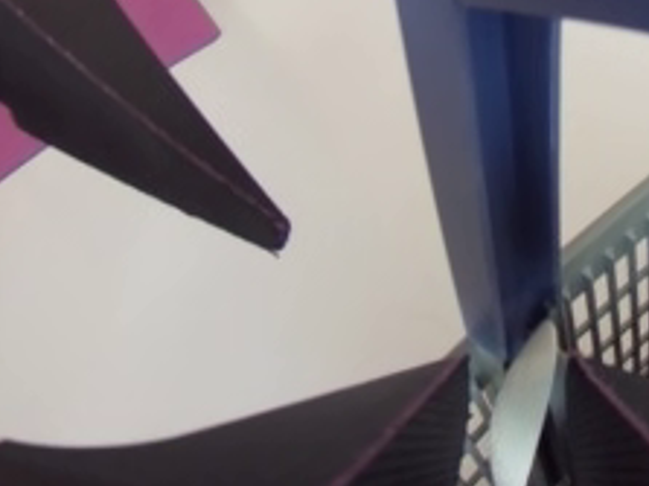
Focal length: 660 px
Give me the range from the camera to the surface at <531, 65>.
A: 81 millimeters B: 116 millimeters
Answer: A
What distance separates the surface at <566, 1> from the camera?
A: 57 millimeters B: 13 millimeters C: 7 millimeters D: 28 millimeters
Answer: A
What's the depth of the surface at <566, 123> in this frame?
A: 540 millimeters B: 328 millimeters
Answer: B
